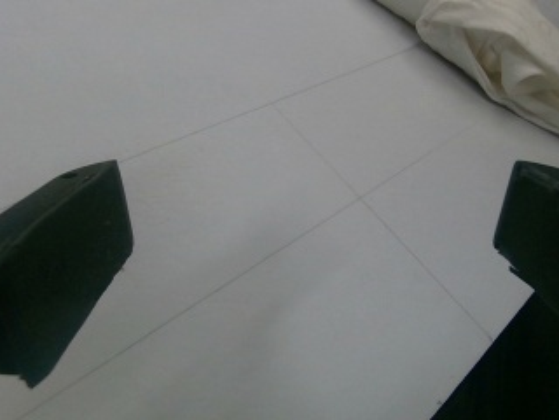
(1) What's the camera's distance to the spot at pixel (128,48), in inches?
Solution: 10.4 inches
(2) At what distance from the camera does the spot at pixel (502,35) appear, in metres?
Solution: 0.285 metres
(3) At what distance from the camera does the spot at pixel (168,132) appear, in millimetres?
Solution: 232 millimetres
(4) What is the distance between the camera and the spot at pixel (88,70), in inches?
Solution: 9.7 inches
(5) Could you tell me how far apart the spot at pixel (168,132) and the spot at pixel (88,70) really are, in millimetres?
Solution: 71 millimetres
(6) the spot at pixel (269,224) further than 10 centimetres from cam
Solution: yep
